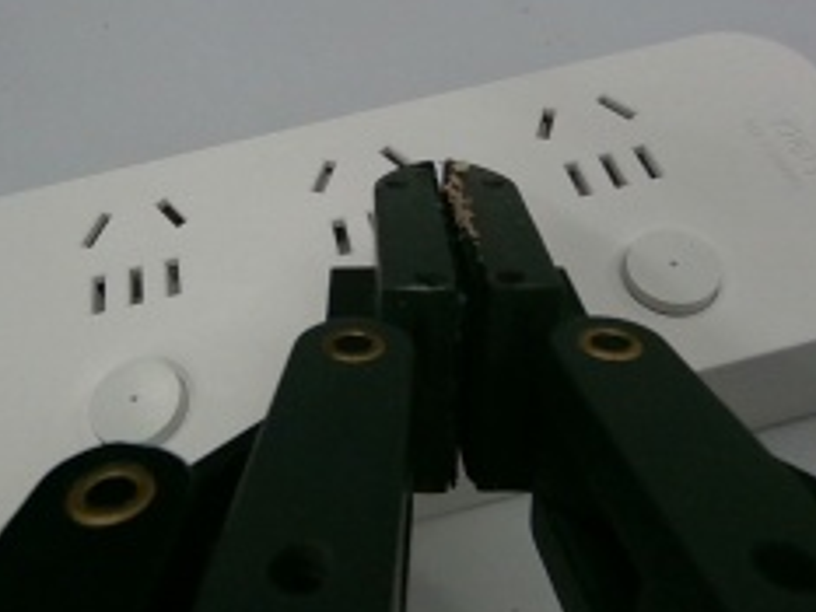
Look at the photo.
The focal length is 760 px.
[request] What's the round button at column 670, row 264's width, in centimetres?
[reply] 1.4 cm
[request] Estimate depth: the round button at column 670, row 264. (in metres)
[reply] 0.117 m
